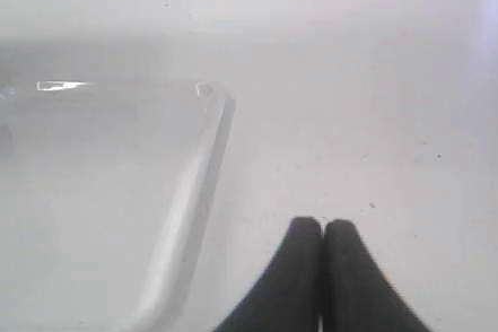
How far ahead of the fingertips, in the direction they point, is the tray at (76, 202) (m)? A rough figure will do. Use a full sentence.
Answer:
The fingertips would come level with the tray at (76, 202) after a forward move of 0.23 meters.
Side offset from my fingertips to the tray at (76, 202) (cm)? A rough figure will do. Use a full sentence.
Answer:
In the left-right direction, the tray at (76, 202) is displaced from the claw by 16 centimeters left.
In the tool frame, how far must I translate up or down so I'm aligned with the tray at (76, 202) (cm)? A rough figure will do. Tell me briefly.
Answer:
Shift 12 centimeters down.
